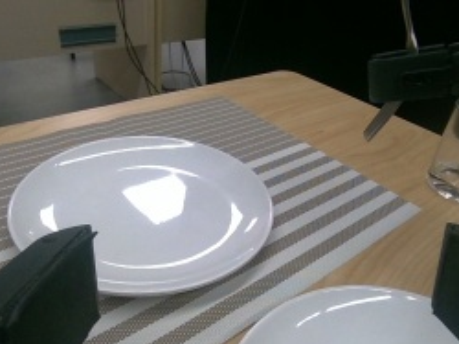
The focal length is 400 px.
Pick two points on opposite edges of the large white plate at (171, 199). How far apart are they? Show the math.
True size ≈ 19.4 cm
Opposite edges: (8, 216), (272, 216)
Apparent size = 272 - 8 = 264 px
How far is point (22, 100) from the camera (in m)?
1.771
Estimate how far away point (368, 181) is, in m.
0.405
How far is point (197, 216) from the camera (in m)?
0.326
